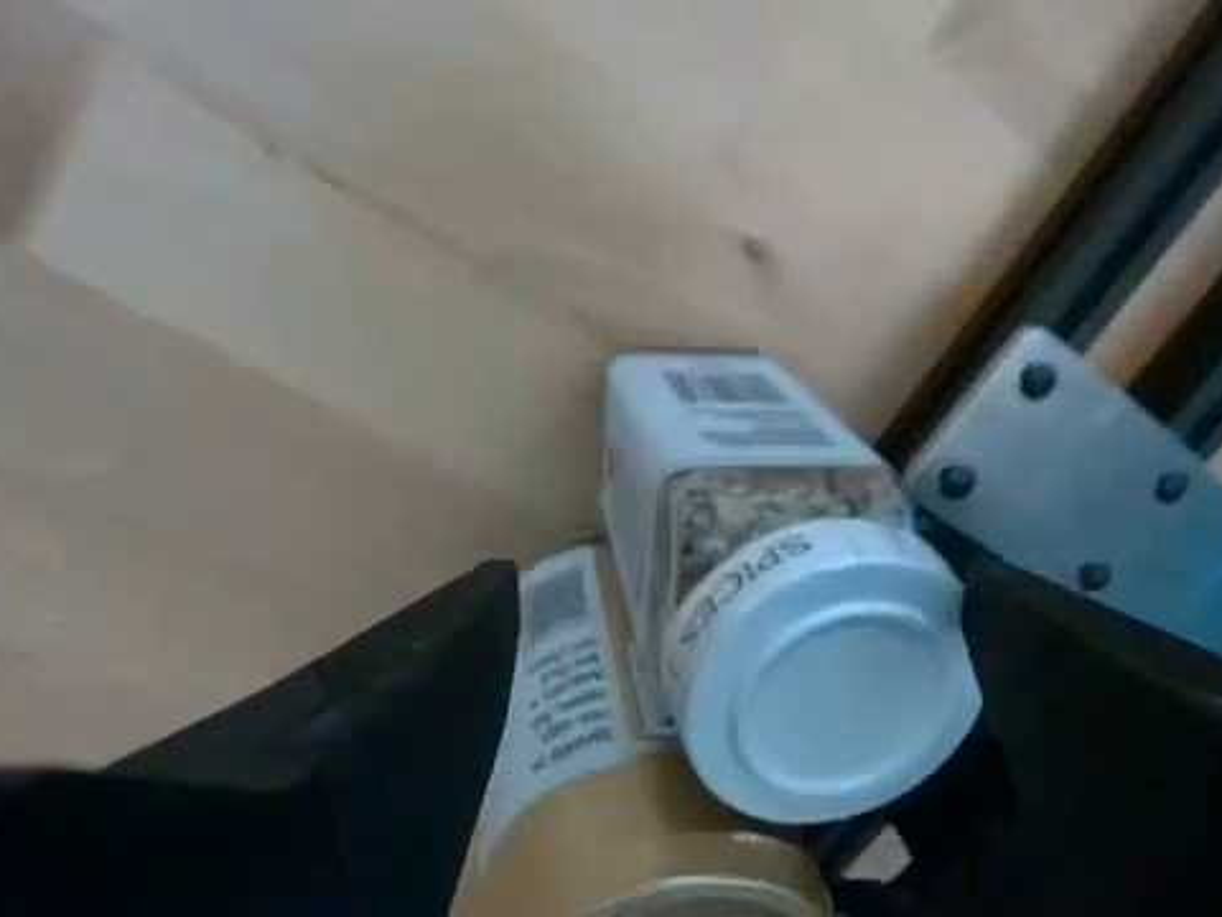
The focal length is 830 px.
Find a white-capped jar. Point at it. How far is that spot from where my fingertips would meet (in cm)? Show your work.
Where the fingertips would meet: pixel (760, 602), depth ≈ 10.9 cm
White-capped jar: pixel (793, 589), depth ≈ 11.4 cm
Forward = object depth − fingertip depth = 11.4 − 10.9 = 0.5 cm
Right of the fingertips ≈ 0.5 cm
Down from the fingertips ≈ -0.1 cm
Distance = √(forward² + right² + down²) = √(0.5² + 0.5² + (-0.1)²) = 0.7 cm
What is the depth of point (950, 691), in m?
0.128
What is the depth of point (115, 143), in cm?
16.5
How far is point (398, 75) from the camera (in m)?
0.169
